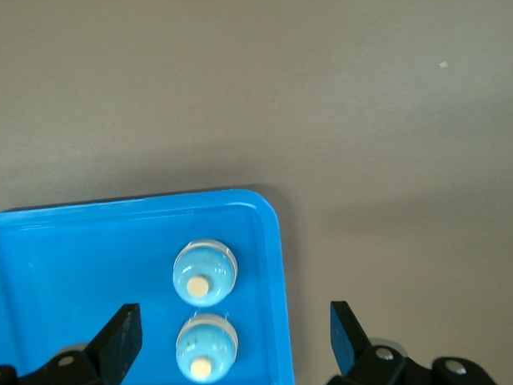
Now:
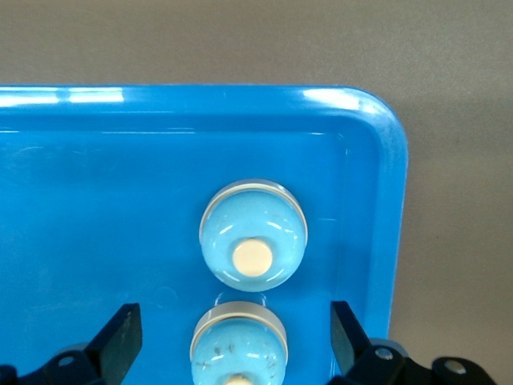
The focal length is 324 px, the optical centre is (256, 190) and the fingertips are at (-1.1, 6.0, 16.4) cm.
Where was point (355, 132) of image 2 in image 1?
[249, 212]
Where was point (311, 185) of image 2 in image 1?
[236, 238]
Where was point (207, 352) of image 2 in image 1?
[183, 345]
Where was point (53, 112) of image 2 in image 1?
[84, 216]
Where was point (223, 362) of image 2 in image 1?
[192, 350]
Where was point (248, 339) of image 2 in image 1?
[206, 335]
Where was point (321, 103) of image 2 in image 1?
[229, 199]
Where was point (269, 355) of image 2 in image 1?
[219, 344]
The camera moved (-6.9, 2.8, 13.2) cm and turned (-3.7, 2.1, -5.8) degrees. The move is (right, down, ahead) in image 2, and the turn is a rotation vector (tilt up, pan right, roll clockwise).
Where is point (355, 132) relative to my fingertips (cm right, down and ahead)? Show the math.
In image 1: (249, 212)
Lens distortion: small
Corrected for the turn = (249, 212) rotated by (3.7, -2.1, 5.8) degrees = (236, 190)
Parallax in x = 236 - 355 = -119 px
Pixels from centre = 236 - 256 = -20 px
Depth = (focal length · move right - pixels from centre · move ahead) / parallax = (324 · (-6.9) - (-20) · 13.2) / (-119) = (-2235.6 - (-264)) / (-119) = -1971.6 / (-119) = 16.6 cm
Right of the camera = (x - centre x) · depth / focal length = (355 - 256) · 16.6 / 324 = 5.1 cm
Down from the camera = (y - centre y) · depth / focal length = (132 - 190) · 16.6 / 324 = -3.0 cm
From the fingertips = (right, down, depth) - fingertips = (5.1, -3.0, 16.6) - (-1.1, 6.0, 16.4) = (6.2, -9.0, 0.2) cm
Would the fingertips close on that exact spot? no
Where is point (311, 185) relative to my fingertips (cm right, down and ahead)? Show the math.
In image 1: (236, 238)
Lens distortion: small
Corrected for the turn = (236, 238) rotated by (3.7, -2.1, 5.8) degrees = (221, 214)
Parallax in x = 221 - 311 = -90 px
Pixels from centre = 221 - 256 = -35 px
Depth = (focal length · move right - pixels from centre · move ahead) / parallax = (324 · (-6.9) - (-35) · 13.2) / (-90) = (-2235.6 - (-462)) / (-90) = -1773.6 / (-90) = 19.7 cm
Right of the camera = (x - centre x) · depth / focal length = (311 - 256) · 19.7 / 324 = 3.3 cm
Down from the camera = (y - centre y) · depth / focal length = (185 - 190) · 19.7 / 324 = -0.3 cm
From the fingertips = (right, down, depth) - fingertips = (3.3, -0.3, 19.7) - (-1.1, 6.0, 16.4) = (4.4, -6.3, 3.3) cm
Would the fingertips close on that exact spot? no
